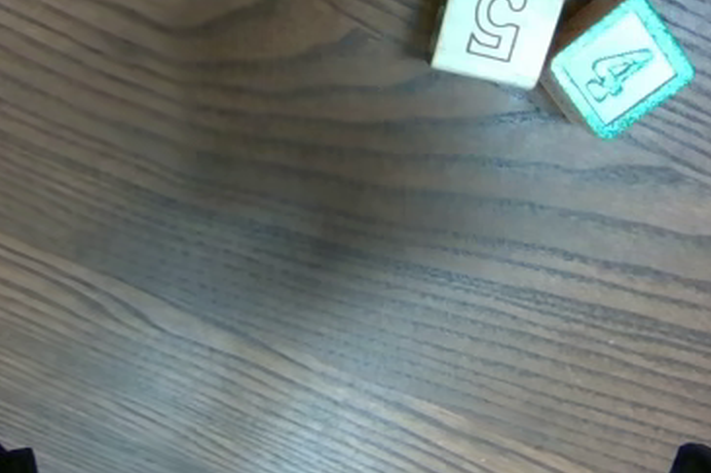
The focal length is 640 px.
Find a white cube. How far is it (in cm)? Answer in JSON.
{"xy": [505, 0], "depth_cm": 17.2}
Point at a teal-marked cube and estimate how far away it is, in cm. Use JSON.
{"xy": [618, 69], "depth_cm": 17.4}
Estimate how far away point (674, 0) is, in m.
0.20
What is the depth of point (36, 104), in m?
0.23
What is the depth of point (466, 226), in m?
0.23
